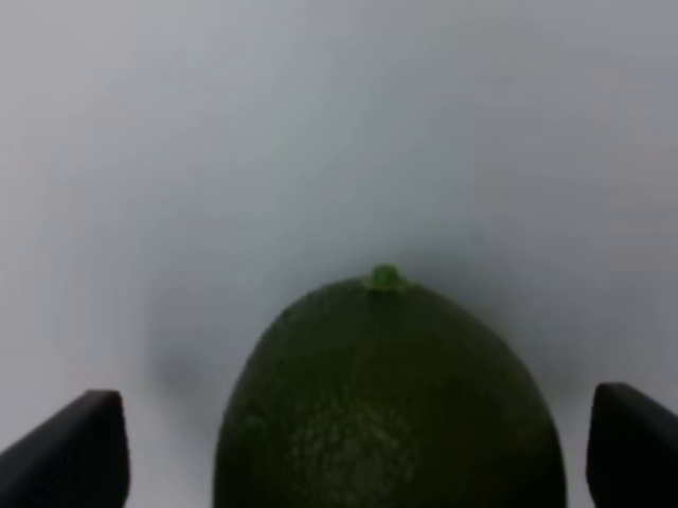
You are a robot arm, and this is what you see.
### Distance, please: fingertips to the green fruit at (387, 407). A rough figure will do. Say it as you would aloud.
three centimetres

